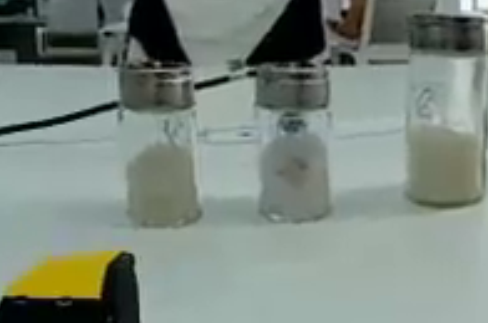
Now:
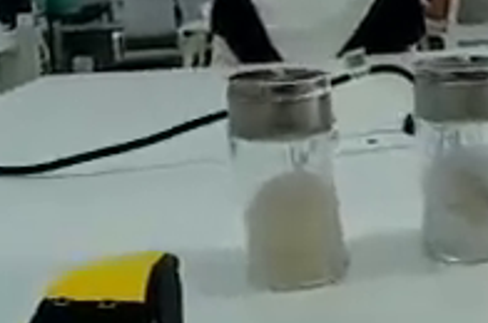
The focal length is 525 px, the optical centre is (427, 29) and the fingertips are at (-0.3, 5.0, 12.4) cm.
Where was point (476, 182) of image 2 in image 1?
[297, 157]
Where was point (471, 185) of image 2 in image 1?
[293, 158]
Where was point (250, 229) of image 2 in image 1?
[129, 183]
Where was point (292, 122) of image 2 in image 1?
[163, 100]
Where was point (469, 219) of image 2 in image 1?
[291, 184]
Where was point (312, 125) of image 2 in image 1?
[177, 103]
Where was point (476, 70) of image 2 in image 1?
[305, 73]
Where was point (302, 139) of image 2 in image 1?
[169, 114]
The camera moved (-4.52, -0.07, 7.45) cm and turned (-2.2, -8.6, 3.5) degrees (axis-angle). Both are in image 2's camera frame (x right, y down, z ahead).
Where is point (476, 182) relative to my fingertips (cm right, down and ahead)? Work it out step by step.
Same point in image 1: (297, 157)
Lens distortion: too large to triangulate
Depth by eye ≈ 21.2 cm
Right of the camera ≈ 2.1 cm
Down from the camera ≈ 6.4 cm
From the fingertips = (right, down, depth) - fingertips = (2.1, 6.4, 21.2) - (-0.3, 5.0, 12.4) = (2.4, 1.4, 8.8) cm
Is that point where the fingertips would close? no
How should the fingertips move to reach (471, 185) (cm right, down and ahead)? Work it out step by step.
Same point in image 1: (293, 158)
Lens distortion: too large to triangulate
Depth by eye ≈ 21.2 cm
Right of the camera ≈ 1.9 cm
Down from the camera ≈ 6.5 cm
From the fingertips = (right, down, depth) - fingertips = (1.9, 6.5, 21.2) - (-0.3, 5.0, 12.4) = (2.2, 1.5, 8.8) cm
Is that point where the fingertips would close? no
